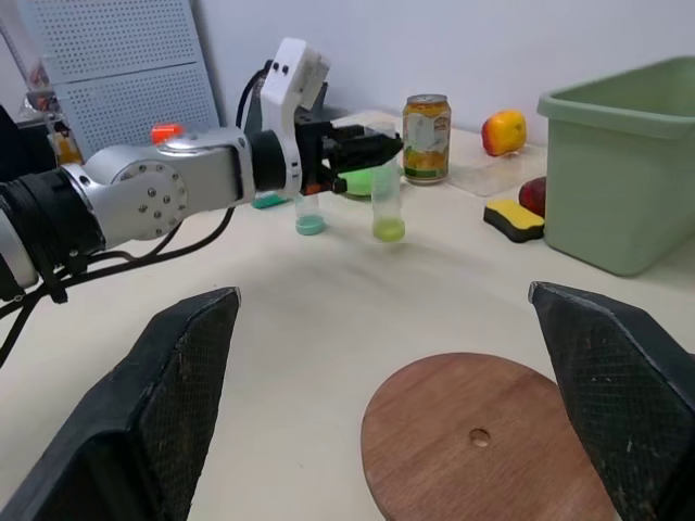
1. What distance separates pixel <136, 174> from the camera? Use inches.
11.2 in
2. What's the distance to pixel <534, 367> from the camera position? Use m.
0.308 m
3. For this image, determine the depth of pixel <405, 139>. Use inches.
23.1 in
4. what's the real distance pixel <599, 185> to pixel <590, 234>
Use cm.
5.2 cm
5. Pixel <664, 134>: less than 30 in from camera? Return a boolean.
true
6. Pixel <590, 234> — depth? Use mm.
394 mm
